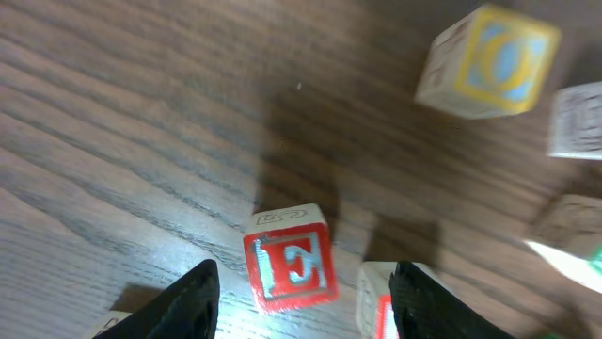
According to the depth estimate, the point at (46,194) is 5 inches from the camera.
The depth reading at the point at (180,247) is 5 inches.
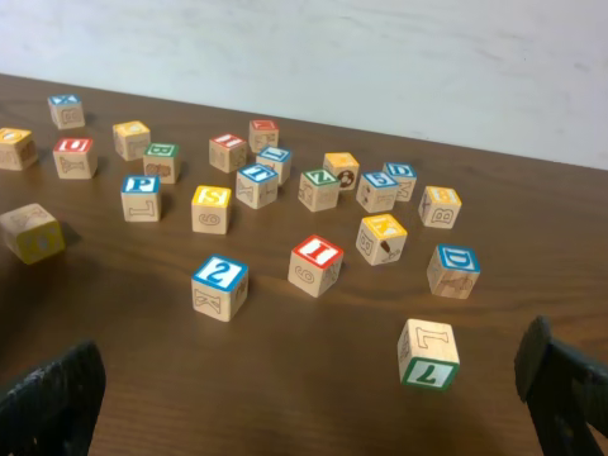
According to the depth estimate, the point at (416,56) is 21 inches from the camera.
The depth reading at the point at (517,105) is 22 inches.
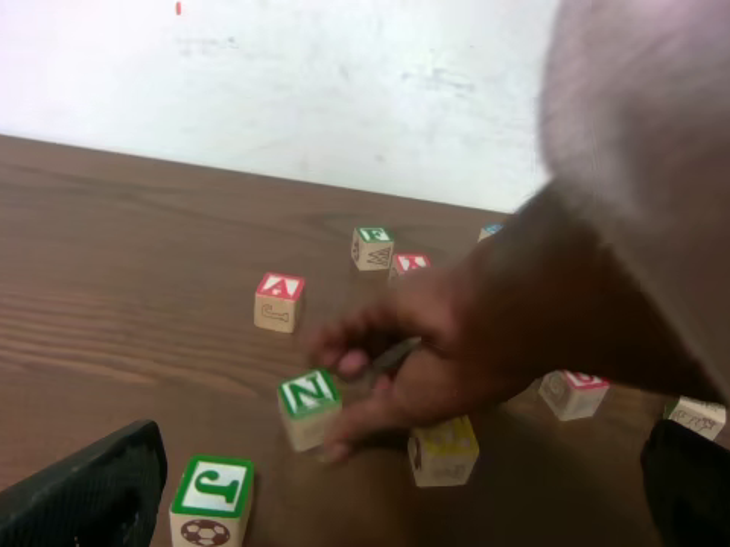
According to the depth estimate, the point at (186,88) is 22 inches from the camera.
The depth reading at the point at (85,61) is 22 inches.
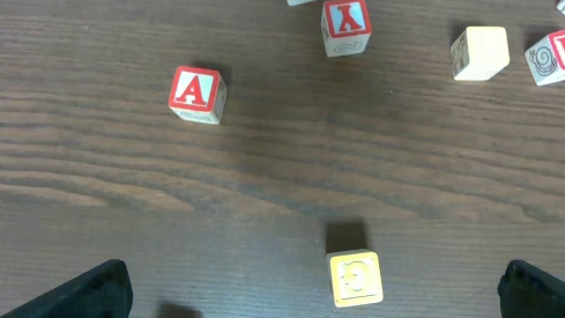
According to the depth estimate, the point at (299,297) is 10 inches from the camera.
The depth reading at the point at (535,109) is 11 inches.
